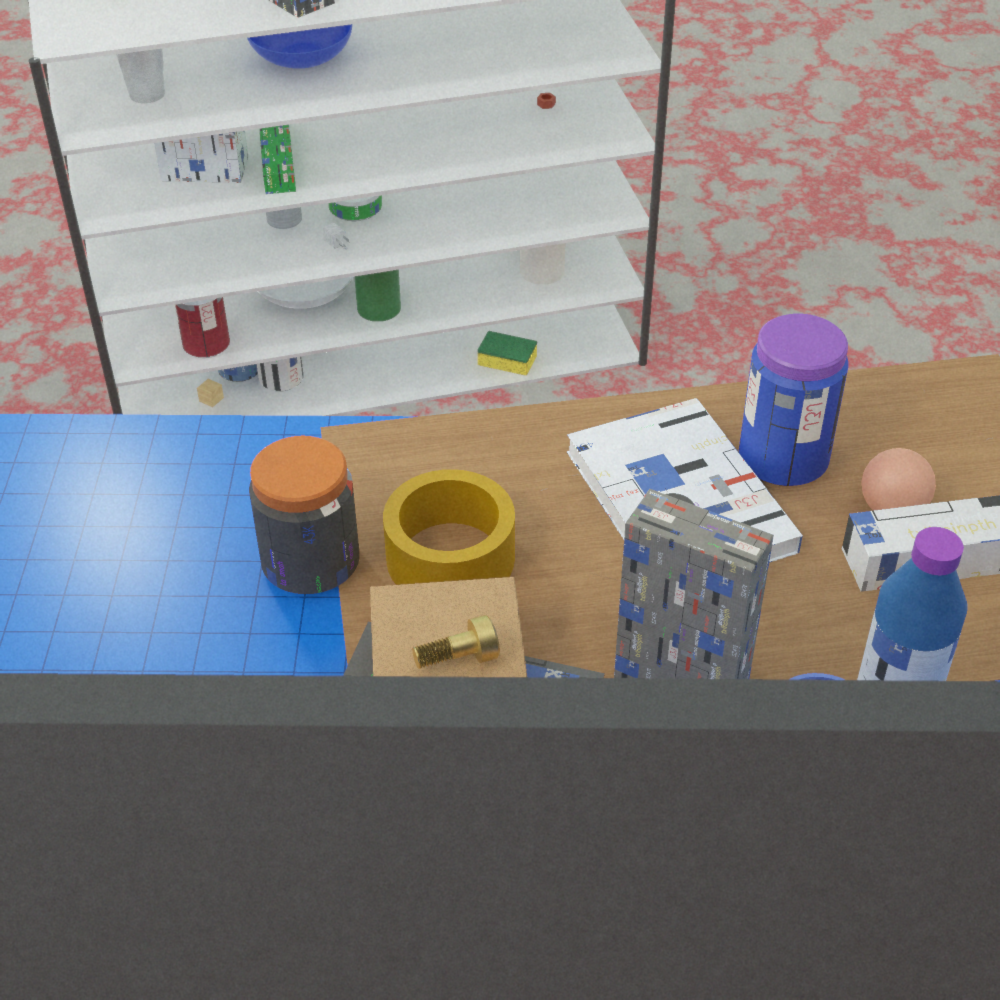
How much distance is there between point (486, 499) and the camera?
1.195 m

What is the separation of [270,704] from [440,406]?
2.058m

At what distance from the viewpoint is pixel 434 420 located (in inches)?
51.97

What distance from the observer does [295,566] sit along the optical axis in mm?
1150

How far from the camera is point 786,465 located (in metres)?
1.237

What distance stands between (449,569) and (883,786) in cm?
66.2

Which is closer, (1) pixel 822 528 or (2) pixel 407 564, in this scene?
(2) pixel 407 564

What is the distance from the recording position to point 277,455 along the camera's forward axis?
1138 mm

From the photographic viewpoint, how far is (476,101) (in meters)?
2.424

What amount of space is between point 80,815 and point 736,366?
2.179 m

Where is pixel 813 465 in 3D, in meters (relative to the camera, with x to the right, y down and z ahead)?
(0.252, -0.028, 1.242)

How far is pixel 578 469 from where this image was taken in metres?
1.275

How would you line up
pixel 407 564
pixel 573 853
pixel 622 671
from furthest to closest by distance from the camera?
1. pixel 407 564
2. pixel 622 671
3. pixel 573 853

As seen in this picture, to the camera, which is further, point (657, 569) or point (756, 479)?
point (756, 479)

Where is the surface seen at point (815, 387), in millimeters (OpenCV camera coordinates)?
(241, -86, 1182)

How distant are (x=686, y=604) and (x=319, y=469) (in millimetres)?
300

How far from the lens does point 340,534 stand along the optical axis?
1144mm

